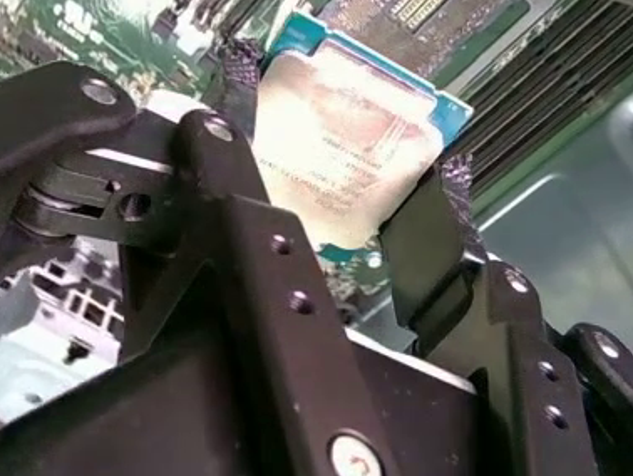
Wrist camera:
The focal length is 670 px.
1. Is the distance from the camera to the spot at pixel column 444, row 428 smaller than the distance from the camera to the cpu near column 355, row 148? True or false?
true
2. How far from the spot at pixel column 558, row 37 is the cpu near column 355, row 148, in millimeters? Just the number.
144
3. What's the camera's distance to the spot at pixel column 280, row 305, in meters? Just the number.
0.076
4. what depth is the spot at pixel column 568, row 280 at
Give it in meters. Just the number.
0.245
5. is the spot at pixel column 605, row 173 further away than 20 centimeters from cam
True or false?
true
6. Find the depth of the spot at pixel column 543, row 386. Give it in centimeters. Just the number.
9.2
